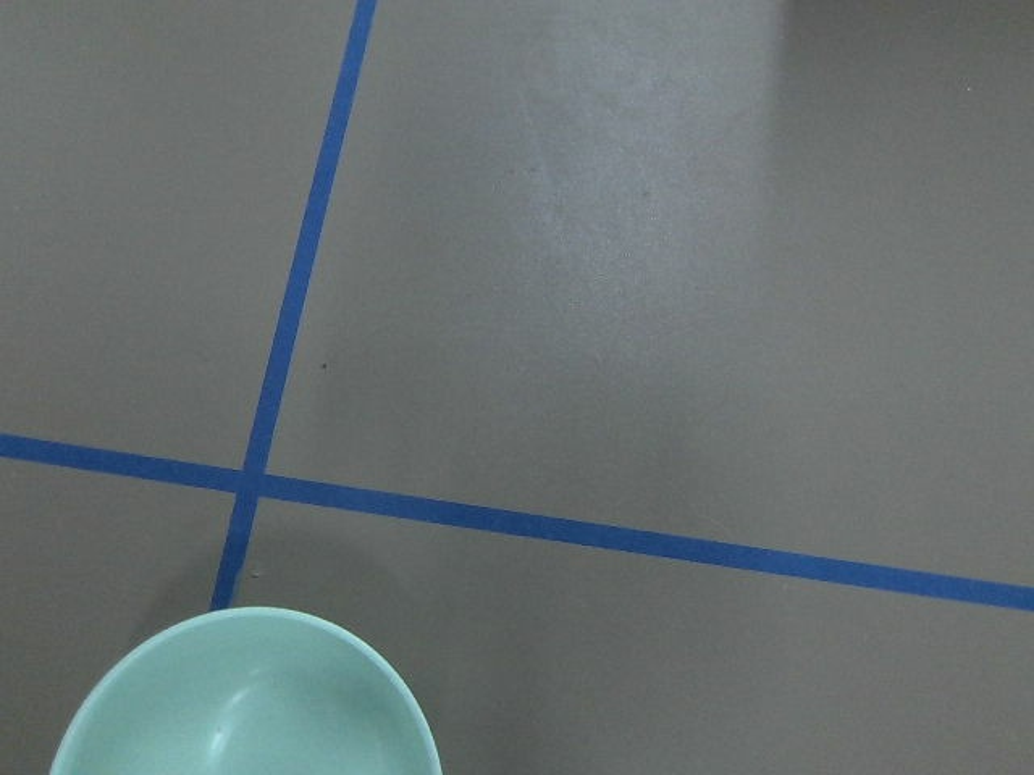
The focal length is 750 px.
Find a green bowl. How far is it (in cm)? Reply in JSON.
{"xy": [238, 690], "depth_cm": 30.2}
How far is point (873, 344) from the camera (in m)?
0.352
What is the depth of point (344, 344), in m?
0.346
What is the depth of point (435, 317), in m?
0.350
